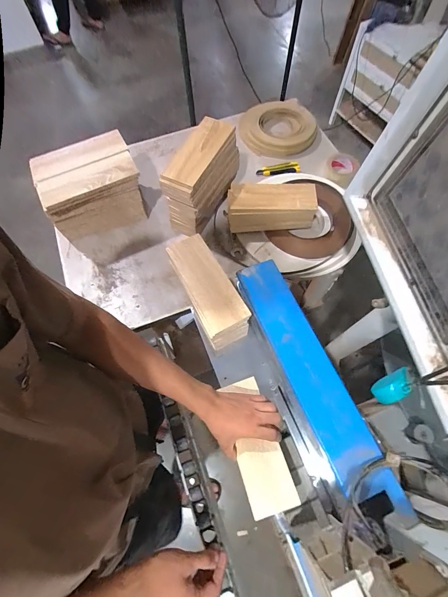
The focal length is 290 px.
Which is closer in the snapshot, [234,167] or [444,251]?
[444,251]

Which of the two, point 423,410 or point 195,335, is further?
point 195,335

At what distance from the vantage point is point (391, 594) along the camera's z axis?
0.31 m

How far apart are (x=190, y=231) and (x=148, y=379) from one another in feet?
1.57

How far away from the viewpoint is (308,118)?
104.3 centimetres

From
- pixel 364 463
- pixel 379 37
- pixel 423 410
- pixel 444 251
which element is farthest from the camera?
pixel 379 37

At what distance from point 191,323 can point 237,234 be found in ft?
2.13

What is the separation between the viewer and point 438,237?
0.40m

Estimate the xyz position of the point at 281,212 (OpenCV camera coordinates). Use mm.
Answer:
(156, -236, 782)

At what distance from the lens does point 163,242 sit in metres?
0.86

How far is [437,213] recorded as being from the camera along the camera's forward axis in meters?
0.40

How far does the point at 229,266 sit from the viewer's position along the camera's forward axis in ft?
2.81

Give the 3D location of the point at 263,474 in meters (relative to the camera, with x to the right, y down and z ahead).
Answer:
(0.077, 0.348, 0.565)

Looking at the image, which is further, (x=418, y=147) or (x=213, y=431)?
(x=213, y=431)

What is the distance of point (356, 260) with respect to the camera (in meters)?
1.60

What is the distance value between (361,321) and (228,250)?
415 millimetres

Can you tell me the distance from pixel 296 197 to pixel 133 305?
1.790 feet

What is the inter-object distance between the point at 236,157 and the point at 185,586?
940 mm

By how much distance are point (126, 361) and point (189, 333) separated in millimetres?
898

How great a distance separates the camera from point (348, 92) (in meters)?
2.17

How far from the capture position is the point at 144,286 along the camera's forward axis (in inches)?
32.53

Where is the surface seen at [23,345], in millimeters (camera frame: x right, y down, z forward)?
(-202, 48, 288)

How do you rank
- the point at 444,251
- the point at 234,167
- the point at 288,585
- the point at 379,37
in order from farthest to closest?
the point at 379,37, the point at 288,585, the point at 234,167, the point at 444,251
